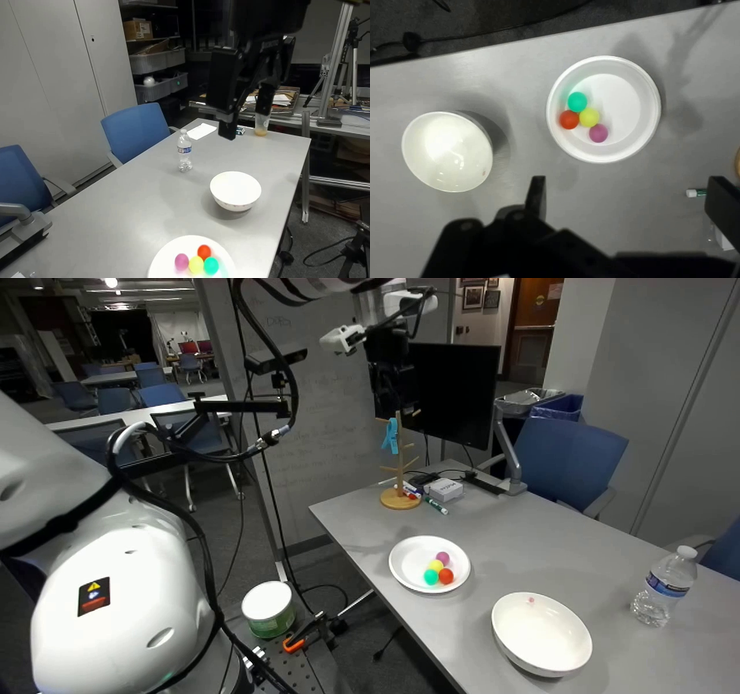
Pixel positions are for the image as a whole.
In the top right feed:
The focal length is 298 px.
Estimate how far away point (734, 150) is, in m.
0.645
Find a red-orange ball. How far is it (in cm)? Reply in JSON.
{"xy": [569, 119], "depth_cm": 58.1}
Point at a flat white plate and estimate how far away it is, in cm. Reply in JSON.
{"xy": [604, 156], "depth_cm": 63.2}
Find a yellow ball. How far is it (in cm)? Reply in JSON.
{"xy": [589, 117], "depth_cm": 58.1}
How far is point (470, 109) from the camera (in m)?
0.620
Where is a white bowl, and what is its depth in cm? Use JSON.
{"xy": [445, 153], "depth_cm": 64.3}
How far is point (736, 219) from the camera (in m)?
0.131
